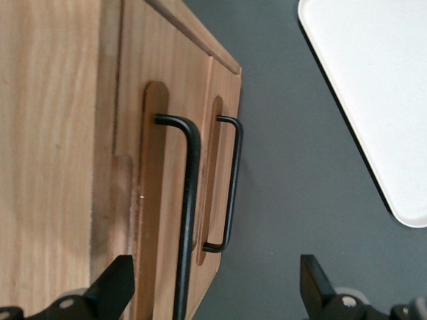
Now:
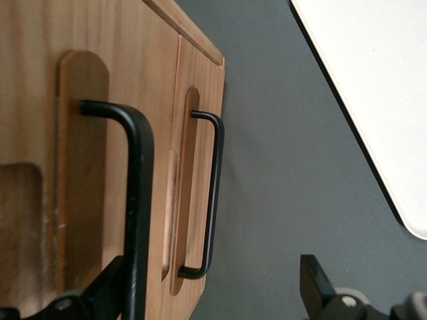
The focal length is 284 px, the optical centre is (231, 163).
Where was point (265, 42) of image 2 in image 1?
[276, 54]
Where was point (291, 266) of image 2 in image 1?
[295, 249]
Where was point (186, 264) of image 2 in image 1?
[208, 241]
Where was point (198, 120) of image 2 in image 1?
[221, 123]
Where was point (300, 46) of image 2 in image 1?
[306, 59]
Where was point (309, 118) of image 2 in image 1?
[313, 121]
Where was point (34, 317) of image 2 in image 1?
on the gripper
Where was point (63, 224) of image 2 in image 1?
[142, 196]
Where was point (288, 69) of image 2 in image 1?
[296, 78]
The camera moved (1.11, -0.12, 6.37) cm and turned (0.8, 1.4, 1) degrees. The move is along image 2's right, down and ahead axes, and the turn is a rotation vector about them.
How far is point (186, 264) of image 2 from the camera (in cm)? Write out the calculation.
In image 1: (208, 241)
Lens distortion: small
Corrected for the turn = (208, 241) rotated by (-0.8, -1.4, -1) degrees = (202, 246)
Parallax in y = 246 - 264 = -18 px
Pixels from centre = 246 - 163 = 83 px
Depth = (focal length * move down - pixels from centre * move ahead) / parallax = (284 * (-0.12) - 83 * 6.37) / (-18) = (-34.08 - 528.71) / (-18) = -562.79 / (-18) = 31.3 cm
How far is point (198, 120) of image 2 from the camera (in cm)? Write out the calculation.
In image 1: (221, 123)
Lens distortion: small
Corrected for the turn = (221, 123) rotated by (-0.8, -1.4, -1) degrees = (213, 127)
Parallax in x = 213 - 198 = 15 px
Pixels from centre = 213 - 231 = -18 px
Depth = (focal length * move right - pixels from centre * move ahead) / parallax = (284 * 1.11 - (-18) * 6.37) / 15 = (315.24 - (-114.66)) / 15 = 429.9 / 15 = 28.7 cm
